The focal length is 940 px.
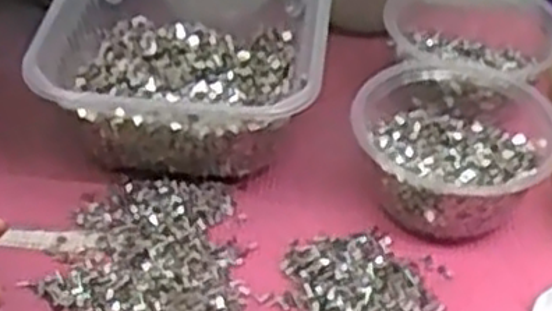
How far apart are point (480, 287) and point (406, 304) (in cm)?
4.8

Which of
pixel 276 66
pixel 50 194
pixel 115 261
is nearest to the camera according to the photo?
pixel 115 261

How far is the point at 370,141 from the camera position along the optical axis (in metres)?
0.53

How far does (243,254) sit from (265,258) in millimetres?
13

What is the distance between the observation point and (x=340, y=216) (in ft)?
1.81

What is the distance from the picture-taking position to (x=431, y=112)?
589 millimetres

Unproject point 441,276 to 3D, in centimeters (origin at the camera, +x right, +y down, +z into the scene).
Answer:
(9.2, 6.8, 52.6)

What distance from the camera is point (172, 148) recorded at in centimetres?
54.7

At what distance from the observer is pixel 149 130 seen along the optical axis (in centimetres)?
53.7

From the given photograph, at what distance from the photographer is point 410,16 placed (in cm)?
66.5

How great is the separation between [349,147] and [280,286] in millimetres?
102

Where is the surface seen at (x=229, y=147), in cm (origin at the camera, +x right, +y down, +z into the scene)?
(-2.7, -0.5, 54.3)

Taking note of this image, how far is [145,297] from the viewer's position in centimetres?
49.5

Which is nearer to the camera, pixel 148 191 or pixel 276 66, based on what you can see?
pixel 148 191

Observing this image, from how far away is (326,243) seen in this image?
1.727 feet

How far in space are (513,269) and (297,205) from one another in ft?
0.42

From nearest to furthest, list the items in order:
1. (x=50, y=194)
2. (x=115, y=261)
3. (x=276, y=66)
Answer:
(x=115, y=261), (x=50, y=194), (x=276, y=66)

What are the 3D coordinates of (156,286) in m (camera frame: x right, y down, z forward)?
(-0.064, 0.071, 0.502)

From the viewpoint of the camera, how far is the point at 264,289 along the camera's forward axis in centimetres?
51.9

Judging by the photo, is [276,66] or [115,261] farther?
[276,66]

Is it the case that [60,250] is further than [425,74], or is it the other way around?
[425,74]

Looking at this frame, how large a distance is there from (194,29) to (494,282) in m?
0.27
